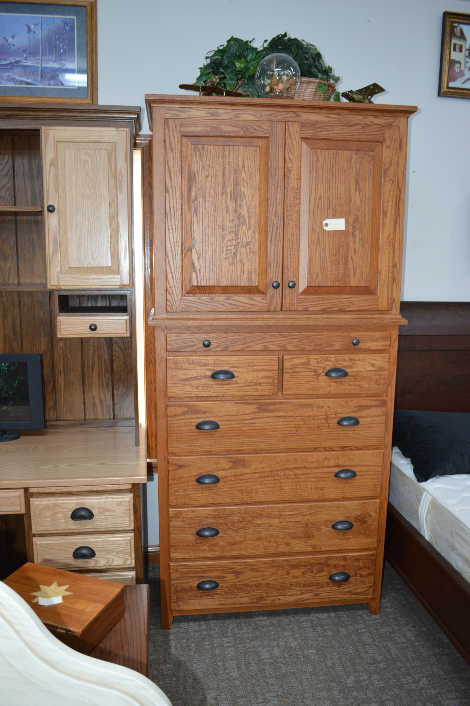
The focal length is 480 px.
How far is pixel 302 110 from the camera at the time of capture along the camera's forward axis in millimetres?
1721

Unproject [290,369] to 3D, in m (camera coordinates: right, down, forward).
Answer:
(0.21, 0.06, 1.85)

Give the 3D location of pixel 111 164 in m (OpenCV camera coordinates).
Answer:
(-0.48, -0.73, 1.86)

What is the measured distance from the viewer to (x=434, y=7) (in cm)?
225

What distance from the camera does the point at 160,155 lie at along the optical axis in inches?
66.6

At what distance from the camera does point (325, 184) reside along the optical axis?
178 cm

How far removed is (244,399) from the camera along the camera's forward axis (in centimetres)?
185

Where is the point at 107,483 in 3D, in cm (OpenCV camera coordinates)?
(-49, 50, 183)

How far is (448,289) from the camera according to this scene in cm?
250

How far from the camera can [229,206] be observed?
175cm

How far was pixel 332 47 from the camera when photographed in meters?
2.20

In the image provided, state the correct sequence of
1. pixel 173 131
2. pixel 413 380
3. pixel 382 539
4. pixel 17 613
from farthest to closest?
1. pixel 413 380
2. pixel 382 539
3. pixel 173 131
4. pixel 17 613

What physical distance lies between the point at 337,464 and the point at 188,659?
36.8 inches

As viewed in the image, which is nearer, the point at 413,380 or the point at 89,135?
the point at 89,135

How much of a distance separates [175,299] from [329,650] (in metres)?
1.49

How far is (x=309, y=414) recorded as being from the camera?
6.19 feet

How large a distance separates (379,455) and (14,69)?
7.33 feet

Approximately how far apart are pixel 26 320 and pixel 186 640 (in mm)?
1540

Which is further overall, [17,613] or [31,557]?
[31,557]

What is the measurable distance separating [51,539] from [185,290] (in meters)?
1.09

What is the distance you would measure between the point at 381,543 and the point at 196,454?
0.89 m

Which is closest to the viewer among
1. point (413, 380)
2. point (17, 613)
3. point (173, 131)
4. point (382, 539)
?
point (17, 613)
